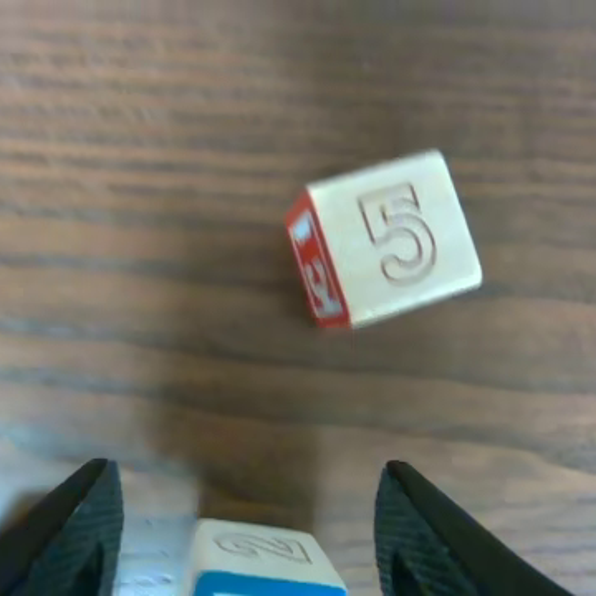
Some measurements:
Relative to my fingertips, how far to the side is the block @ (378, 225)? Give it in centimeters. Around 2.8 cm to the right.
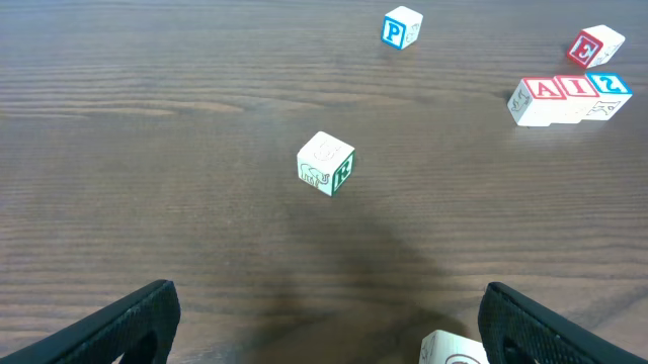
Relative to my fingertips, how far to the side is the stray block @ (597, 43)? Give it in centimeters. Around 27.5 cm to the right.
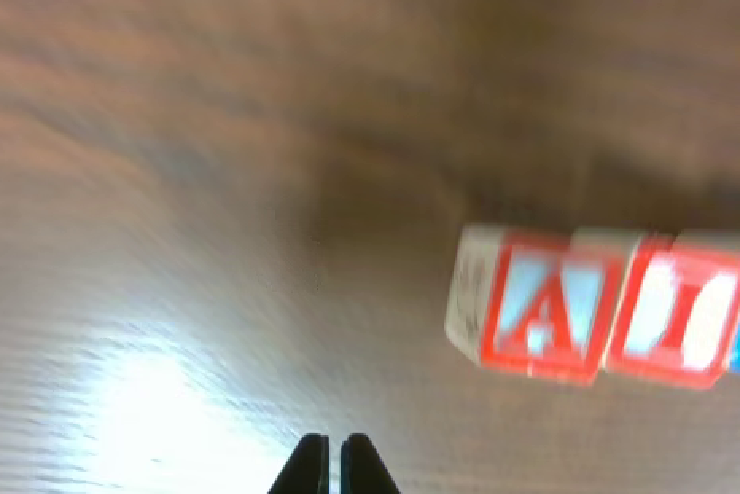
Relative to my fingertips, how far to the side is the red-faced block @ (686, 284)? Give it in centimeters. Around 8.0 cm to the right.
